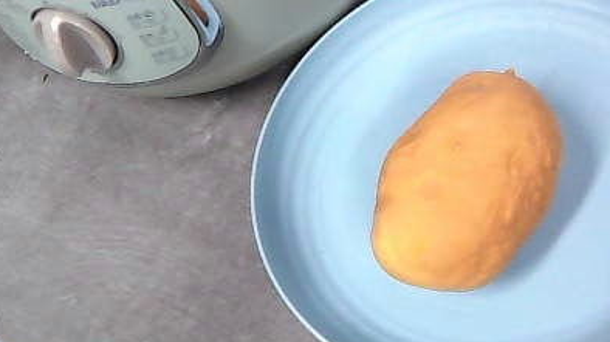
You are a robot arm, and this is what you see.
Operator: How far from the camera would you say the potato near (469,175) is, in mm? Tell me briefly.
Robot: The camera sees the potato near (469,175) at a depth of 255 mm.
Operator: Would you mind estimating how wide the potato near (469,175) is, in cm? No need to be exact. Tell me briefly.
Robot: The potato near (469,175) measures 6 cm across.
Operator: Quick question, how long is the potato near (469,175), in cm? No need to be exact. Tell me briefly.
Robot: Physically, the potato near (469,175) is about 9 cm in length.
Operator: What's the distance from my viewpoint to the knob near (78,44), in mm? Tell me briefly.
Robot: The distance between the lens and the knob near (78,44) is 312 mm.
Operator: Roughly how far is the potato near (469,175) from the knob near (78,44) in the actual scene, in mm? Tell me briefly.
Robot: The distance of the potato near (469,175) from the knob near (78,44) is about 178 mm.
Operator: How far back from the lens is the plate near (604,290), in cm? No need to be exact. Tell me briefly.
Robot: Along the camera's viewing axis, the plate near (604,290) is 27 cm out.
